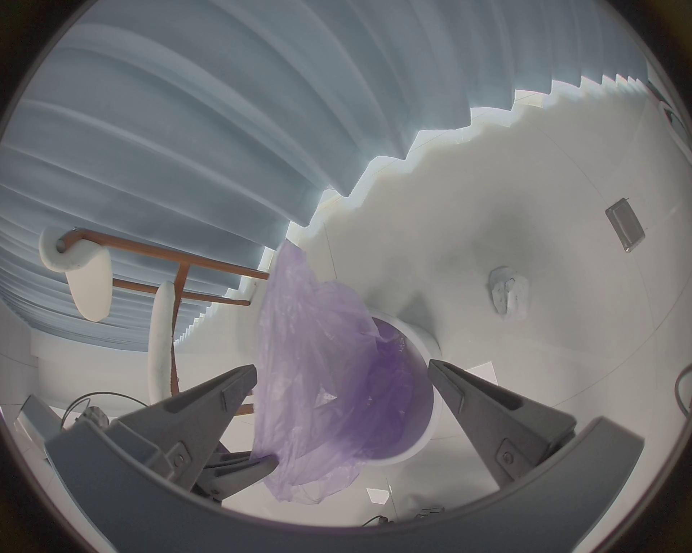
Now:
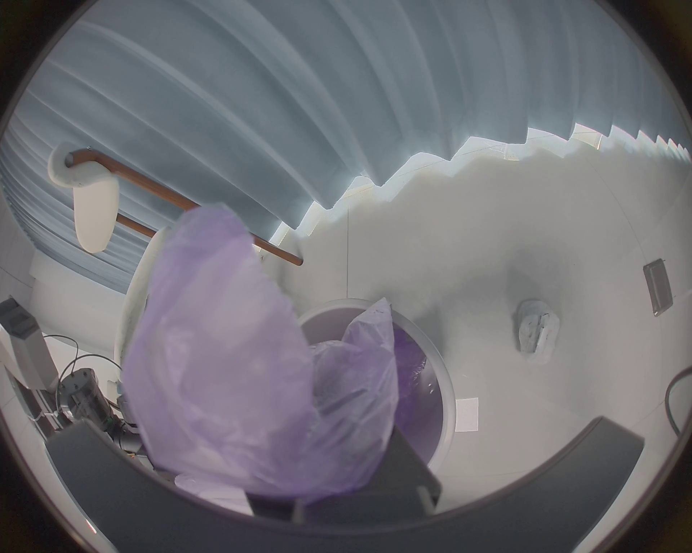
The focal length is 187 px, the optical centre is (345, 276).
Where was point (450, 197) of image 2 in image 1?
[411, 192]
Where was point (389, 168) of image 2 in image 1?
[351, 178]
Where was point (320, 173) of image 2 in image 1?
[291, 196]
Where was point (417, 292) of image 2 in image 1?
[400, 284]
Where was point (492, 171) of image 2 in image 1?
[444, 159]
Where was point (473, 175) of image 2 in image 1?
[428, 166]
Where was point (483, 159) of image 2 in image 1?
[435, 148]
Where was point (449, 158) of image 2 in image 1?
[403, 156]
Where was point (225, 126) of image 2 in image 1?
[193, 174]
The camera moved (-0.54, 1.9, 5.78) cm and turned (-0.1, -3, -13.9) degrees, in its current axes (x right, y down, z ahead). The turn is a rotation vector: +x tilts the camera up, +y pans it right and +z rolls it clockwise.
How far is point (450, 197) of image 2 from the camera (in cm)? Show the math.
Match in image 1: (411, 192)
Lens distortion: too large to triangulate
Depth: about 43.7 cm
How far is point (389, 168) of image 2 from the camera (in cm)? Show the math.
Match in image 1: (351, 178)
Lens distortion: too large to triangulate
Depth: about 50.4 cm
